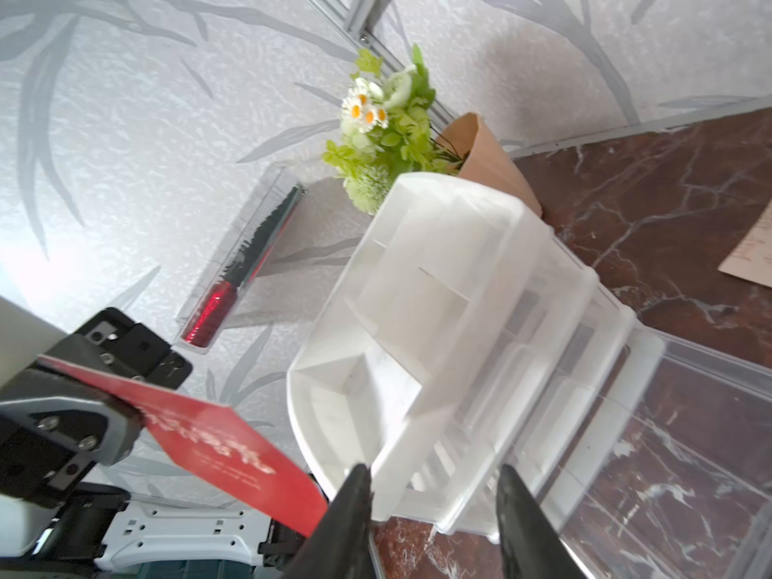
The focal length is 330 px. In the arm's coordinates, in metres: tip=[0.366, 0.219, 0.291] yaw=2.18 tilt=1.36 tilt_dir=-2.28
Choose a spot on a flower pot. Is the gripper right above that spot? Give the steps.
Flower pot: pixel (490, 167)
Where the gripper would land: (735, 574)
Offset right in the image ≈ -0.027 m
Offset up in the image ≈ 0.404 m
Image right, in the arm's axes = (cos(yaw), sin(yaw)) = (cos(2.18), sin(2.18)) = (-0.572, 0.820)
Image up, in the arm's axes = (-sin(yaw), cos(yaw)) = (-0.820, -0.572)
Move = offset right × image right + offset up × image up = -0.027 × (-0.572, 0.820) + 0.404 × (-0.820, -0.572) = (-0.316, -0.253) m
New position = tip + move = (0.366, 0.219) + (-0.316, -0.253) = (0.050, -0.034) m
Distance to move = √((-0.316)² + (-0.253)²) = 0.405 m
Lined up (within 0.02 m)? 0.405 ≥ 0.02, so no
